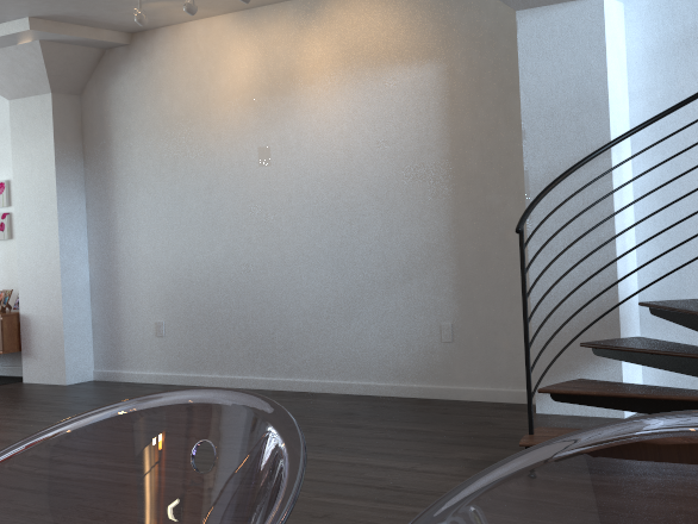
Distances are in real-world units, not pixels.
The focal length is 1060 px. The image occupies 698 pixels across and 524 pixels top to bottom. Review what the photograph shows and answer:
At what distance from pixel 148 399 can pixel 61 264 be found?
8404 millimetres

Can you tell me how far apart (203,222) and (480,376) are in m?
2.83

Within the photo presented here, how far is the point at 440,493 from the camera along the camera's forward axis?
478cm

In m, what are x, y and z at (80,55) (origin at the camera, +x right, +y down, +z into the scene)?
(-2.29, -1.77, 9.24)

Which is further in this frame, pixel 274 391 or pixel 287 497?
pixel 274 391

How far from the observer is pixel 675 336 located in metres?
6.33

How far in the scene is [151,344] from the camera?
363 inches

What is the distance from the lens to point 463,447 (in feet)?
18.9

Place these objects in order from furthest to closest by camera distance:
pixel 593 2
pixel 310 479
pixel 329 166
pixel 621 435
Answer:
pixel 329 166 > pixel 593 2 > pixel 310 479 > pixel 621 435

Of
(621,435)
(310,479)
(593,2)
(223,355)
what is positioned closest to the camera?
(621,435)

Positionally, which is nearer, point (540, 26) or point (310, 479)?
point (310, 479)

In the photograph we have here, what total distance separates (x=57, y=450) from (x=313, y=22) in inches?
272

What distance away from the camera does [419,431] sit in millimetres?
6269

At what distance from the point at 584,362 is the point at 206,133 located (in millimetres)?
3832

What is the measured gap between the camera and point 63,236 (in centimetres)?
946

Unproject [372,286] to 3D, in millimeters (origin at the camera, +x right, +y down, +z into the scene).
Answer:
(172, 178, 7738)

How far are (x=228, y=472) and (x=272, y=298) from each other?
711cm

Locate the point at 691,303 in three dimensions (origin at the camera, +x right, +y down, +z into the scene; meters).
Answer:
(1.78, 0.22, 5.37)

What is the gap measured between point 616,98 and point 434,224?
1.66 m

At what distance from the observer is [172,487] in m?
1.29

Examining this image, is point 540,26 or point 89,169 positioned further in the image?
point 89,169

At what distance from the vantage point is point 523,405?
693 cm

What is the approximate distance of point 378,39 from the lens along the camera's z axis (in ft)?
24.9
